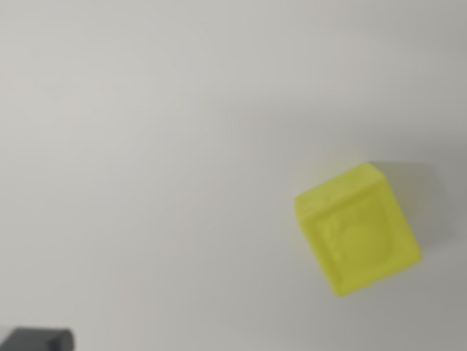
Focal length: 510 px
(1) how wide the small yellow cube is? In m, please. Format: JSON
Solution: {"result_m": 0.053}
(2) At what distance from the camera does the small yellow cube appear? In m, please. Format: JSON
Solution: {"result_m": 0.287}
